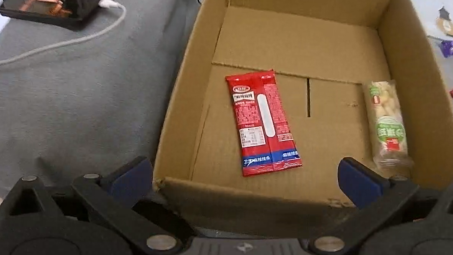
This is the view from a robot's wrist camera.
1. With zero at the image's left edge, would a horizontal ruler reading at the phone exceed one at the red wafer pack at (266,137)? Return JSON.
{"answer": "no"}
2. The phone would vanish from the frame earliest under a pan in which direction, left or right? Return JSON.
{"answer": "right"}
